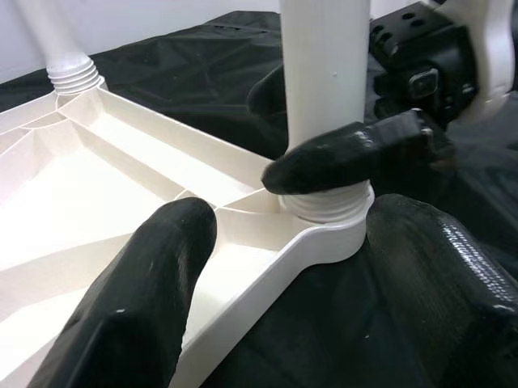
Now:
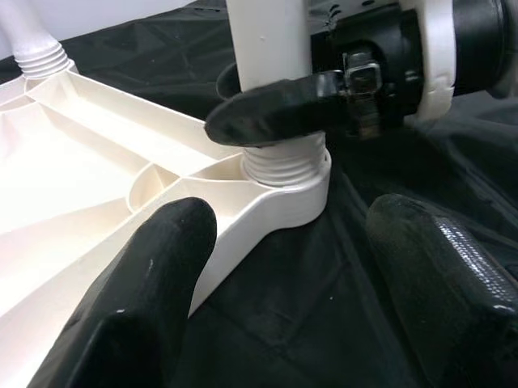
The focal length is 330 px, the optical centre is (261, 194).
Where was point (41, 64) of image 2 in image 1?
[73, 80]
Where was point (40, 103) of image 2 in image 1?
[72, 120]
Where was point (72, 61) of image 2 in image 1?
[102, 78]
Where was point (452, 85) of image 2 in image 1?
moved
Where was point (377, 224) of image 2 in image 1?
on the gripper
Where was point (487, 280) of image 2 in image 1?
on the gripper
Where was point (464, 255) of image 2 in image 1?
on the gripper
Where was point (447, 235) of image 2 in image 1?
on the gripper
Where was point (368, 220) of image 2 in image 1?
on the gripper
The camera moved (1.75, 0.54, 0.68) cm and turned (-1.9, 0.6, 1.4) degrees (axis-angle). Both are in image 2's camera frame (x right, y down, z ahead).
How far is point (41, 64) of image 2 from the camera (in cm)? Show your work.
Match in image 1: (73, 80)
Lens distortion: small
Without the rotation = (73, 80) rotated by (1.9, -0.6, -1.4) degrees = (63, 72)
Parallax in x = 63 - 41 = 22 px
Pixels from centre = 63 - 261 = -198 px
Depth = (focal length * move right - pixels from centre * move ahead) / parallax = (330 * 1.75 - (-198) * 0.68) / 22 = (577.5 - (-134.64)) / 22 = 712.14 / 22 = 32.4 cm
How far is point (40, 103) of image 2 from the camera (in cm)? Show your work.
Match in image 1: (72, 120)
Lens distortion: small
Without the rotation = (72, 120) rotated by (1.9, -0.6, -1.4) degrees = (64, 113)
Parallax in x = 64 - 40 = 24 px
Pixels from centre = 64 - 261 = -197 px
Depth = (focal length * move right - pixels from centre * move ahead) / parallax = (330 * 1.75 - (-197) * 0.68) / 24 = (577.5 - (-133.96)) / 24 = 711.46 / 24 = 29.6 cm
